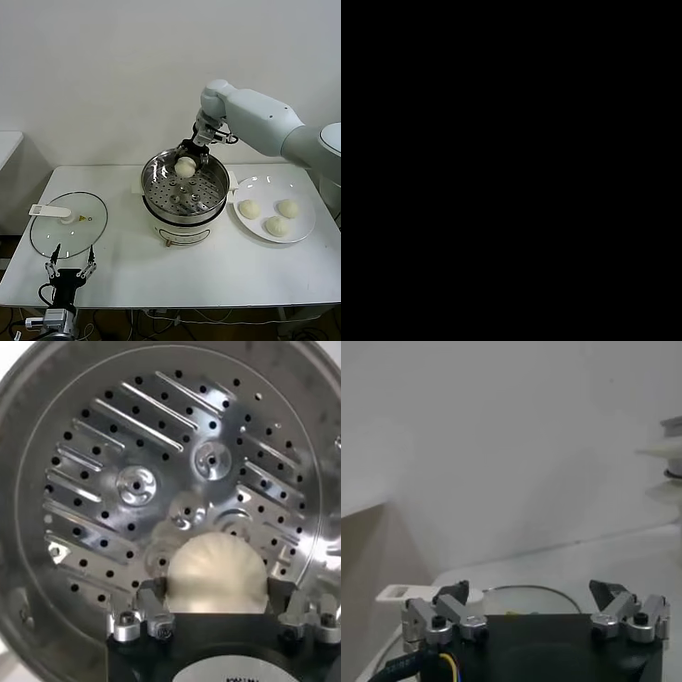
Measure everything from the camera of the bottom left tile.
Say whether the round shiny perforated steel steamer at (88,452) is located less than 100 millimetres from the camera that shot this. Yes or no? no
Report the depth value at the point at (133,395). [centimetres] 26.3 centimetres
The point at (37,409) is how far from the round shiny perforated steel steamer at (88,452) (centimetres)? 4.8 centimetres
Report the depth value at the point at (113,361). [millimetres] 249 millimetres
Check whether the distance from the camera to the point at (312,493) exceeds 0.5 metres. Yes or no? no
